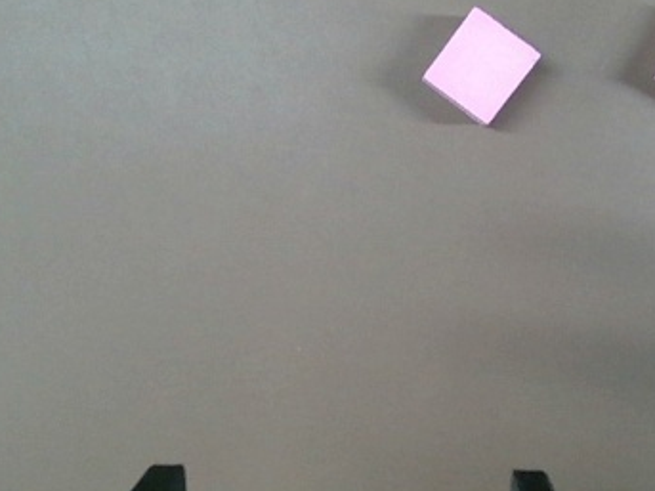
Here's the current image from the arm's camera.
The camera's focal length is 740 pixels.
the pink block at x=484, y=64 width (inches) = 2.3
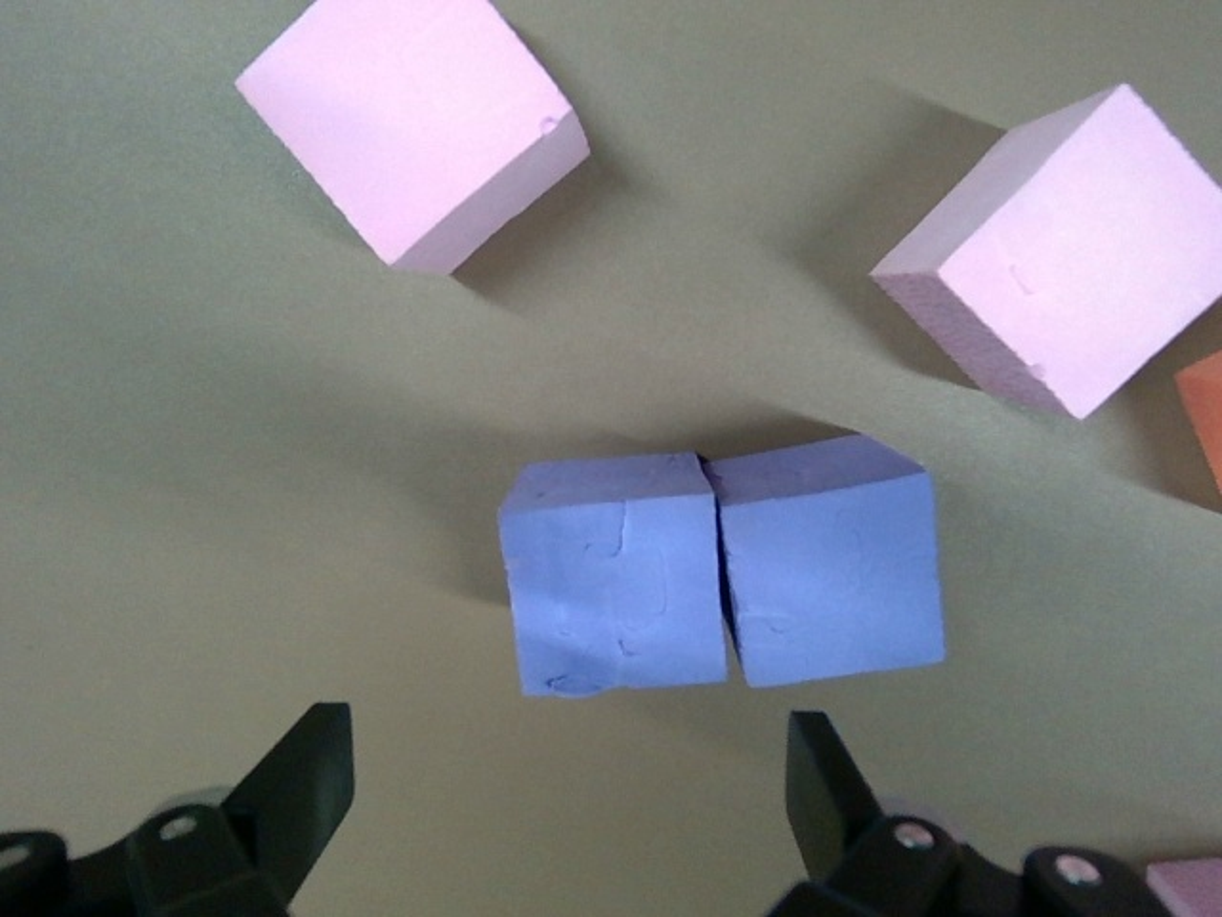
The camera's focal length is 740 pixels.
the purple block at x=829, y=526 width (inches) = 2.3
